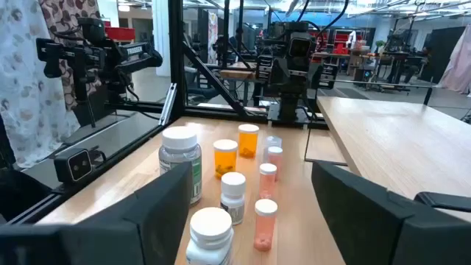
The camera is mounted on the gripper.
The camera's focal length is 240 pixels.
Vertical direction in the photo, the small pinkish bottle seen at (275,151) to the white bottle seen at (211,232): down.
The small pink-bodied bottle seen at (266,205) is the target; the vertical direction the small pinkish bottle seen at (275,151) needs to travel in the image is down.
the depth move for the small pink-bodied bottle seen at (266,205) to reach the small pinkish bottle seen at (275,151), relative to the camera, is farther
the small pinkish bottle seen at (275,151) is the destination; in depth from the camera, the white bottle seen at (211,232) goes farther
